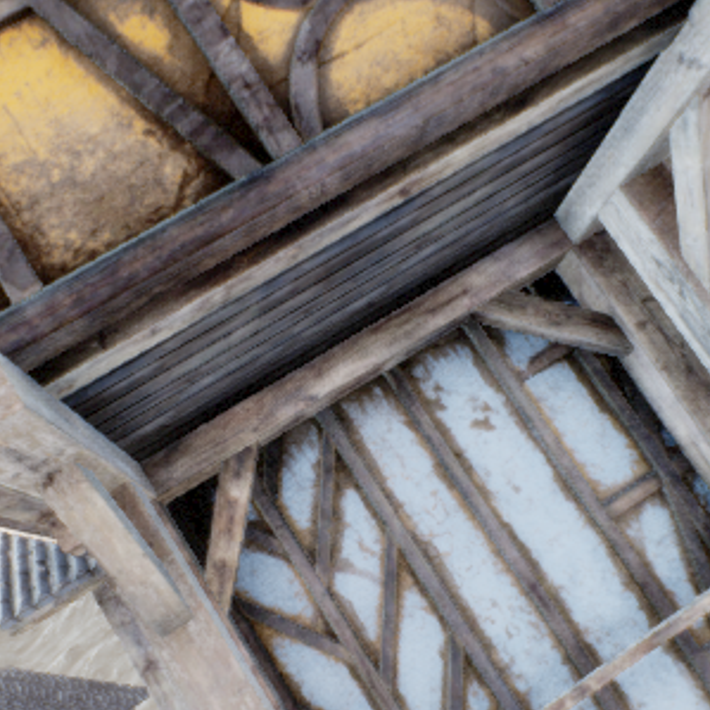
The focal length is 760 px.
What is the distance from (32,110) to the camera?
8.08ft

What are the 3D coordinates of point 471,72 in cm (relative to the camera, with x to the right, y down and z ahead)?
(35, -85, 255)

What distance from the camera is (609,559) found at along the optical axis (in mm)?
4026

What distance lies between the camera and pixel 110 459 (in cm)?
277

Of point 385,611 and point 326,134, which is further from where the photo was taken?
point 385,611

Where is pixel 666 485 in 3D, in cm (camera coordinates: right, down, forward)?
(168, 73, 414)

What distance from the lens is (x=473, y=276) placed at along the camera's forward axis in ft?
13.3

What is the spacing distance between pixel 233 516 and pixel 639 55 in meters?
2.53

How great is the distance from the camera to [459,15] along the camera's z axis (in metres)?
2.67

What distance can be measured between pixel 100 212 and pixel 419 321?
1.94m

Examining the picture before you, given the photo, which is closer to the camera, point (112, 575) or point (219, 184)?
point (219, 184)

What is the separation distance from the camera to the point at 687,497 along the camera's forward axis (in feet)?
13.5

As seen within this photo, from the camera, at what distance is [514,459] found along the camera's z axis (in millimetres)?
4161

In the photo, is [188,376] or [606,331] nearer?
[188,376]

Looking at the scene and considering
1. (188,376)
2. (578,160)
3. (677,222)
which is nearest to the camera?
(188,376)

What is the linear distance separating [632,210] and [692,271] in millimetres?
376

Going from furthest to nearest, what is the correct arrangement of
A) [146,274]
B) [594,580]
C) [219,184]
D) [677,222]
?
[594,580] > [677,222] > [219,184] > [146,274]

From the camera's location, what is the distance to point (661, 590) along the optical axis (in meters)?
3.99

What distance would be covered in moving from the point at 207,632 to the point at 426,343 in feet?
6.37

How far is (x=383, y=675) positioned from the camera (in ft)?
12.2

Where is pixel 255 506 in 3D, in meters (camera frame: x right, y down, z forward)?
(-0.54, 0.83, 3.98)

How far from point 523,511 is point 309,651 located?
137 centimetres

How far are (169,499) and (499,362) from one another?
1.94 metres
